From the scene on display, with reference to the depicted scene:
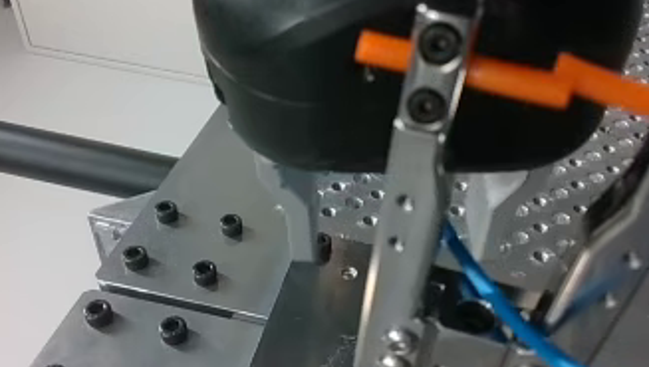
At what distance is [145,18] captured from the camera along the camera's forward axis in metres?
1.562

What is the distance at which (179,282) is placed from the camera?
248 millimetres

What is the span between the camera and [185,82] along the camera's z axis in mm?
1647

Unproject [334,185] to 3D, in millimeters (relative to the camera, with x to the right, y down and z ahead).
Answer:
(5, 1, 304)

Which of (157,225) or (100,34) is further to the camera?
(100,34)

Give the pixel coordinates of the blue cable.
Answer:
[507,318]

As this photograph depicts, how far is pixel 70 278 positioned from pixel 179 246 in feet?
3.243

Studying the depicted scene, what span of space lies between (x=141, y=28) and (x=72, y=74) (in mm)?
230

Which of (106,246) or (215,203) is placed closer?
(215,203)

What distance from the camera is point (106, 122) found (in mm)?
1492

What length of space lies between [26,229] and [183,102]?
51.1cm

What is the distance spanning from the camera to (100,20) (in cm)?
160.3

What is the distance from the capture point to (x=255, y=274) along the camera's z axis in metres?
0.253

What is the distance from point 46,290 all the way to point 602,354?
1.094 meters

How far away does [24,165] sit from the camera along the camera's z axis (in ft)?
1.180

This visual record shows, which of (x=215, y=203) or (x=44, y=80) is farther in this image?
(x=44, y=80)

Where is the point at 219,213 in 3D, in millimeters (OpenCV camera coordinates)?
(-49, 14, 281)

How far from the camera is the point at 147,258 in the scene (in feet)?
0.838
